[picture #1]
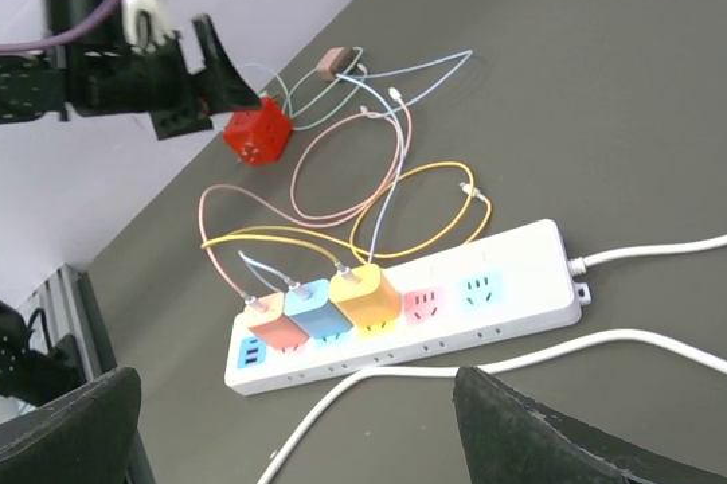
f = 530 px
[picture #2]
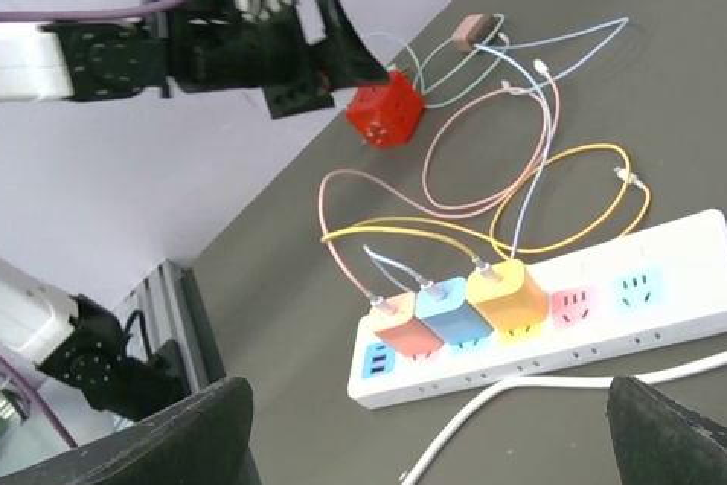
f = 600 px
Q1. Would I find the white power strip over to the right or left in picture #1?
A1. Right.

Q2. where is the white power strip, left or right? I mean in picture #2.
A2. Right.

